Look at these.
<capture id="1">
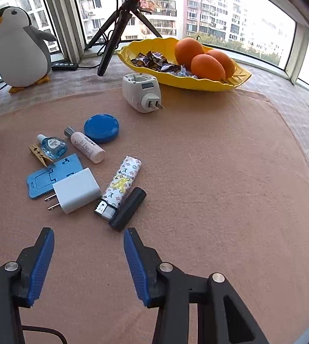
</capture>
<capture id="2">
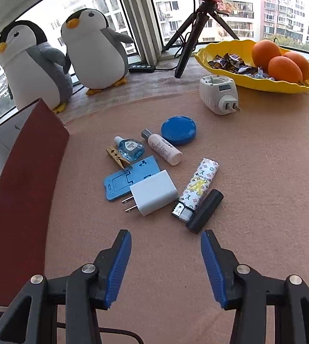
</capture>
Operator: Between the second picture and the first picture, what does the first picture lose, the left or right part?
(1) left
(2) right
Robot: 1
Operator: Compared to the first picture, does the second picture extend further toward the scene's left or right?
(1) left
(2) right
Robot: 1
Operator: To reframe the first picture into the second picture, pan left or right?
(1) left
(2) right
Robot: 1
